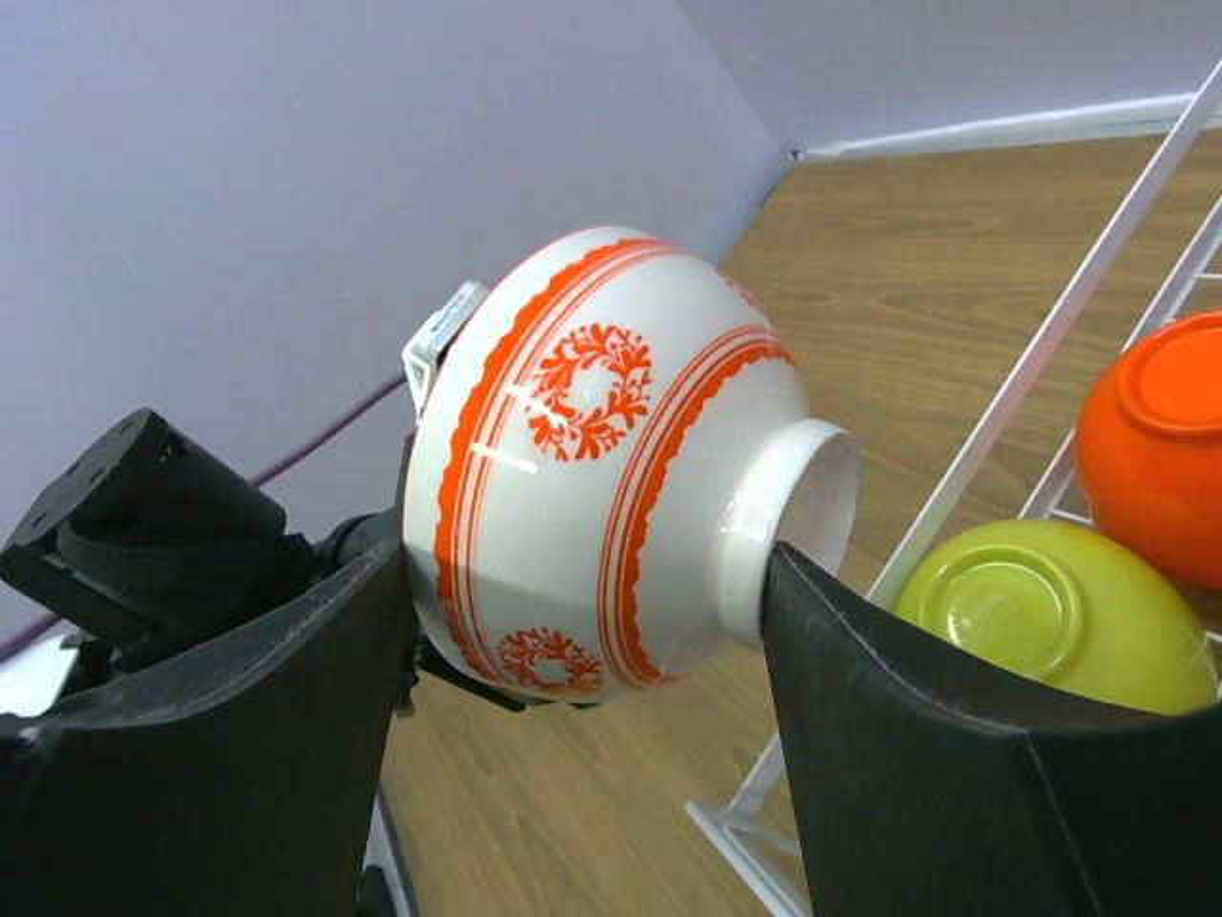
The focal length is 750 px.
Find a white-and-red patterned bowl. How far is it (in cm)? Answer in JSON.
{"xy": [621, 440], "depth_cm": 12.8}
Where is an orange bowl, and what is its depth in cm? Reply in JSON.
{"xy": [1148, 444], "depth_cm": 26.2}
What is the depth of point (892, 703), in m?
0.079
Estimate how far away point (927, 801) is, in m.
0.072
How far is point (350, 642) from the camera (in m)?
0.114
